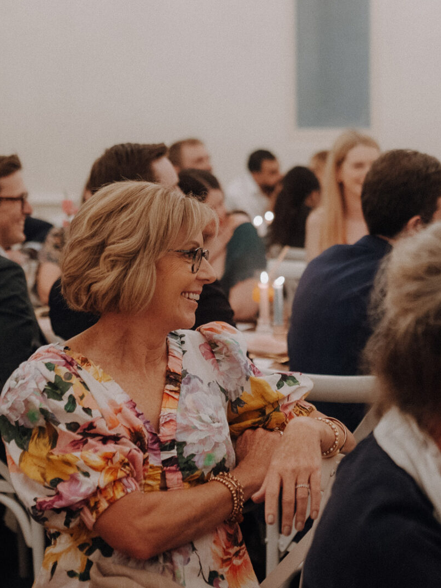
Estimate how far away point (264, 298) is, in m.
4.39
